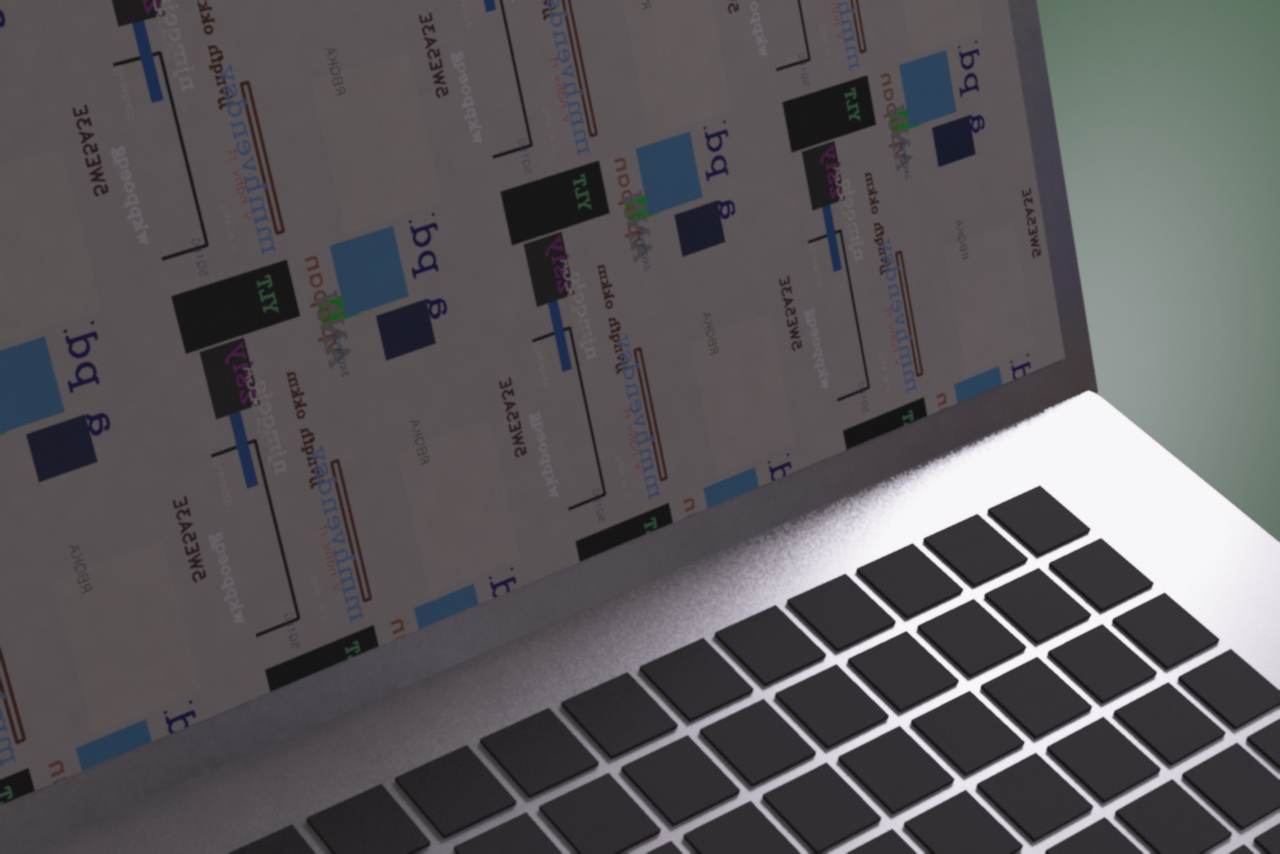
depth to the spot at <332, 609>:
19.1 in
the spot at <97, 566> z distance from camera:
18.0 in
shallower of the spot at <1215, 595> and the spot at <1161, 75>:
the spot at <1215, 595>
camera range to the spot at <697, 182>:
20.7 in
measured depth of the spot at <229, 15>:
18.2 in
